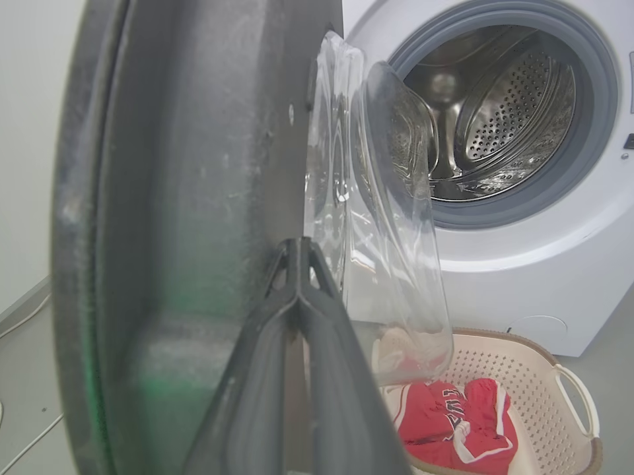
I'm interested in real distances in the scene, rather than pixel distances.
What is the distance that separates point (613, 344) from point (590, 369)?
112 millimetres

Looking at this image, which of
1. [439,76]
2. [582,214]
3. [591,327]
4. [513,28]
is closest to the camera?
[513,28]

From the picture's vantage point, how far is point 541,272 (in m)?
0.577

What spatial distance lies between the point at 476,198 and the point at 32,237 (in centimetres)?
105.5

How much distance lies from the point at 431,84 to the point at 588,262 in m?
0.515

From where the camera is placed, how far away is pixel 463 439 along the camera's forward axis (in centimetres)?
50.1

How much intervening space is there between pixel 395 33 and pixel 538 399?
63.2cm

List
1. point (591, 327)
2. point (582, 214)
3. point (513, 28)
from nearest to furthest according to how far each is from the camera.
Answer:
point (513, 28)
point (582, 214)
point (591, 327)

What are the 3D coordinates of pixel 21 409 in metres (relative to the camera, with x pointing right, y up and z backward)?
(-0.632, -0.370, -0.653)

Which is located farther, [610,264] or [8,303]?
[8,303]

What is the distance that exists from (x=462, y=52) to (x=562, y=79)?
32.4 centimetres

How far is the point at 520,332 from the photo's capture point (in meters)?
0.674

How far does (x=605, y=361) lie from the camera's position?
712mm

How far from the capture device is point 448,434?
51.6cm

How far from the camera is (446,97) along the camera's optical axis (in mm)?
804

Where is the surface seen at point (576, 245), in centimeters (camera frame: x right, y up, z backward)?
(42.3, -1.3, -53.5)

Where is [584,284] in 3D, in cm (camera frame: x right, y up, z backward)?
(47.0, -8.3, -57.8)

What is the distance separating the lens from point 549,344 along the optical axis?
679mm

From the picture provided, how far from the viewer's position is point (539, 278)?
587mm

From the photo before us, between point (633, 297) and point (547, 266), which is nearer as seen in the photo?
point (547, 266)

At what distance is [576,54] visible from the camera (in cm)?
40.7

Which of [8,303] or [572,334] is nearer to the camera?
[572,334]

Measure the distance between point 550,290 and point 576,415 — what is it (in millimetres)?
208
